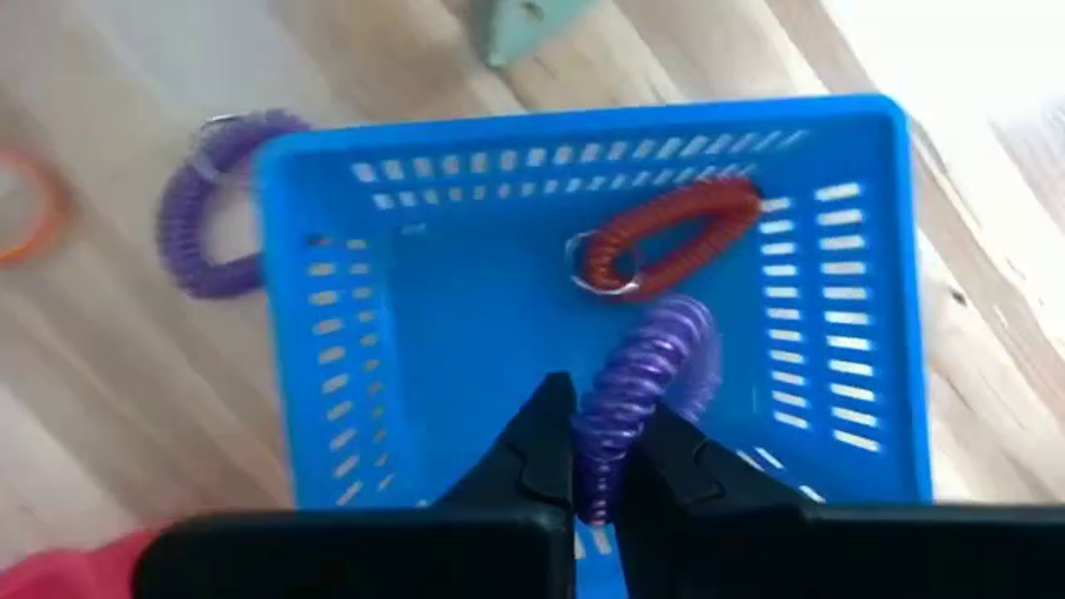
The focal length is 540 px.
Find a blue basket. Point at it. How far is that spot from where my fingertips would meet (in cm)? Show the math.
Where the fingertips would meet: pixel (595, 390), depth ≈ 10.9 cm
Blue basket: pixel (423, 213), depth ≈ 16.2 cm
Ahead = object depth - fingertip depth = 16.2 - 10.9 = 5.3 cm
Right of the fingertips ≈ -4.7 cm
Down from the fingertips ≈ -4.4 cm
Total distance = √(ahead² + right² + down²) = √(5.3² + (-4.7)² + (-4.4)²) = 8.3 cm
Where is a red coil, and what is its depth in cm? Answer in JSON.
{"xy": [719, 200], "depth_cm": 16.6}
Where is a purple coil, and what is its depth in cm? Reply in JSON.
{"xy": [668, 355], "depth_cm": 8.2}
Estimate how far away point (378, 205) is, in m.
0.149
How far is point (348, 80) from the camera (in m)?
0.169
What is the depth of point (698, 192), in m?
0.166
